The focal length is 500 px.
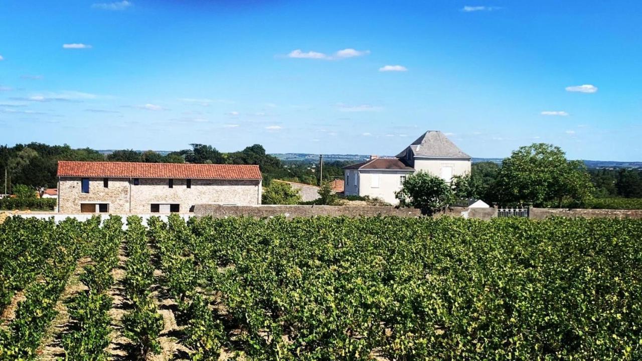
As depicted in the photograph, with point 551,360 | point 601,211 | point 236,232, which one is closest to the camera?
point 551,360

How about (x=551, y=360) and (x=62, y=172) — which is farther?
(x=62, y=172)

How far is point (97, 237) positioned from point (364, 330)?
1457 centimetres

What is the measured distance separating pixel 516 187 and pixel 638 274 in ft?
65.4

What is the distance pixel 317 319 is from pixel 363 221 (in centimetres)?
1555

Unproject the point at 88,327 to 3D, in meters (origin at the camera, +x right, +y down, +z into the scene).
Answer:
(-4.91, 3.10, 10.55)

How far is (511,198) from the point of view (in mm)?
37188

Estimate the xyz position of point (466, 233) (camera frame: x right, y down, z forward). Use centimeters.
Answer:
(700, 258, 2409)

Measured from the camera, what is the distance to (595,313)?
1177 centimetres

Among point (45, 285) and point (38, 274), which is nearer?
point (45, 285)

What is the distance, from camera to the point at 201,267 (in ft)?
56.1

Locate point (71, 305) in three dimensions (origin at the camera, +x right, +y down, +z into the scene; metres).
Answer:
(-6.49, 3.25, 13.01)

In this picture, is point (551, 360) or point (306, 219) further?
point (306, 219)

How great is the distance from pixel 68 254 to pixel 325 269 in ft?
29.6

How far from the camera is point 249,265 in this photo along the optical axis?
1616 cm

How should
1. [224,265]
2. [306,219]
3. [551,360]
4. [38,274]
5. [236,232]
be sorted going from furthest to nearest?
[306,219]
[236,232]
[224,265]
[38,274]
[551,360]

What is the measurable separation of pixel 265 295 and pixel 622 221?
25.0 meters

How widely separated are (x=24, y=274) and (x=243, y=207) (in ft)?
47.2

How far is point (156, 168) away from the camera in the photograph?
35531 mm

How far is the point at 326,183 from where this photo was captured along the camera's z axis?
39.8 metres

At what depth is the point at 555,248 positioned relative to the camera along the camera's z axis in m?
21.1

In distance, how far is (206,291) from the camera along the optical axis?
14.7 meters

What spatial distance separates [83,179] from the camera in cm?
3397
